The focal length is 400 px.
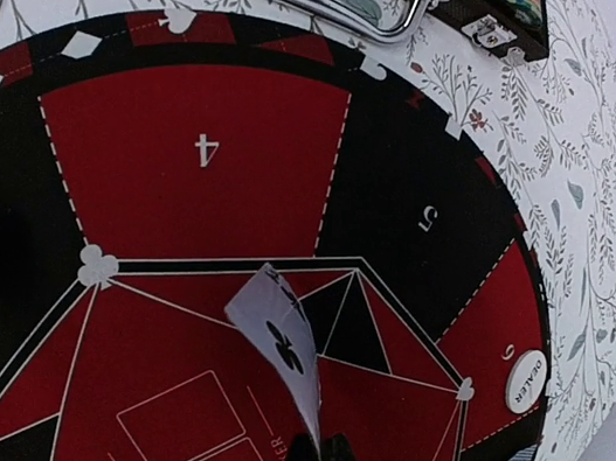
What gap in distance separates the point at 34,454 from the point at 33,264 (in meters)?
0.080

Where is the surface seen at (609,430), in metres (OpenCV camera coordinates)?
(0.384, 0.251, 0.360)

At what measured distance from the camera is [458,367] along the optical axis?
0.210 metres

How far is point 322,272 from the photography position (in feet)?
0.565

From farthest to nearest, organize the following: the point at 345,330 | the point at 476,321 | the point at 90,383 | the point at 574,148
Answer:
the point at 574,148, the point at 476,321, the point at 345,330, the point at 90,383

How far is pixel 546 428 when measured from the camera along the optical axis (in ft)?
0.866

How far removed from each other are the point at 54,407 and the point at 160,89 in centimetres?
13.3

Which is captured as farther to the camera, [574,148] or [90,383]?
[574,148]

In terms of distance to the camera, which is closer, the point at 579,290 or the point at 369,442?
the point at 369,442

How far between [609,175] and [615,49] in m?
0.163

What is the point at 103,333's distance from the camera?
135 millimetres

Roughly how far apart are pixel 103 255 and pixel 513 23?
0.238m

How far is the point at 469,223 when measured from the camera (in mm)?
210

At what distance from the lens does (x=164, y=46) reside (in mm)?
143

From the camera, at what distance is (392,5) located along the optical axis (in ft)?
0.628

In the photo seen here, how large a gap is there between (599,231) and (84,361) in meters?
0.383

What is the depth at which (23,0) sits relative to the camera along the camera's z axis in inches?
4.62

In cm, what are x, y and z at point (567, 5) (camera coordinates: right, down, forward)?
(24.5, -21.8, 28.2)

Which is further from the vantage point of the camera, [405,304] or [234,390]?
[405,304]

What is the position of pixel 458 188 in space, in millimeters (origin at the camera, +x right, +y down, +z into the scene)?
(82, -23, 206)

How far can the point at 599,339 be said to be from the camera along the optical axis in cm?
29.8

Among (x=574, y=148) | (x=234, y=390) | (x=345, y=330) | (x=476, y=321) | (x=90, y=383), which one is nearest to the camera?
(x=90, y=383)

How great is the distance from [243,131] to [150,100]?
4.0 cm
